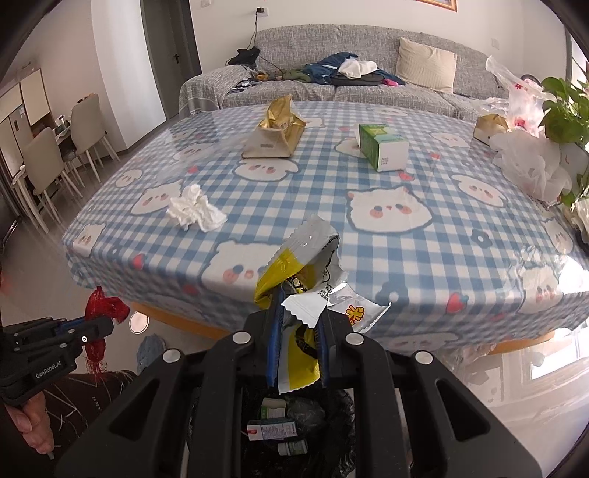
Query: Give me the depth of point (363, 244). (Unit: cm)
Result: 21.4 centimeters
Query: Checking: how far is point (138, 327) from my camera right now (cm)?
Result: 62.3 centimeters
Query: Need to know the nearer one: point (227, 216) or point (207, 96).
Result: point (227, 216)
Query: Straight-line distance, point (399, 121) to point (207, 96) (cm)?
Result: 109.3 centimeters
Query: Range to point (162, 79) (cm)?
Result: 217.9 centimeters
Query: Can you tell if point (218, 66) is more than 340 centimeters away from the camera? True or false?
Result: false
